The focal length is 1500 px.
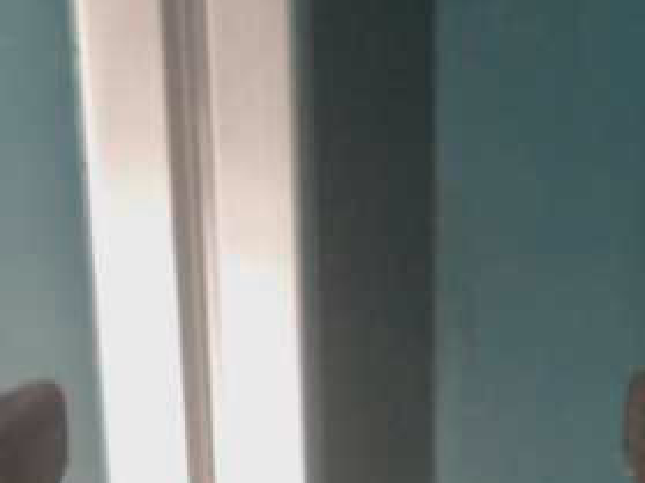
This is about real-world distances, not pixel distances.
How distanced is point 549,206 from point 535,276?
13mm

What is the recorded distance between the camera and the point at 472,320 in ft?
0.897

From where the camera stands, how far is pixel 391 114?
26.5 centimetres

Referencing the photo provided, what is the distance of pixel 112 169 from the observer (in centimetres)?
22.8

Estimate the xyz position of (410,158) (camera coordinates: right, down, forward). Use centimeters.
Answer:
(1.5, -1.5, 26.7)

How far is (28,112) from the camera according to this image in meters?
0.265

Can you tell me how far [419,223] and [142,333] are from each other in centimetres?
6.1

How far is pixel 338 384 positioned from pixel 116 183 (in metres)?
0.069

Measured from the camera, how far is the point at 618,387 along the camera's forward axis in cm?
27.7

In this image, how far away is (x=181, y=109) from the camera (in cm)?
22.8

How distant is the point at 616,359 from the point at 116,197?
0.101 meters

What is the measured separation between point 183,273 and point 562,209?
74 mm

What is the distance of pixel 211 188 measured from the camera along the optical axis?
0.232 m

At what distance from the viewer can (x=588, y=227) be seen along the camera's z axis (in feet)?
0.884

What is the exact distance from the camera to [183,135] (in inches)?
9.04

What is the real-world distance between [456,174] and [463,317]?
0.086 ft

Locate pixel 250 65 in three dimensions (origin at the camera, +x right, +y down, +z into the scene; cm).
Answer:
(-1.1, -2.6, 22.4)

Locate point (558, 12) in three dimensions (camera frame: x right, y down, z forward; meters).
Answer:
(0.040, -0.039, 0.261)
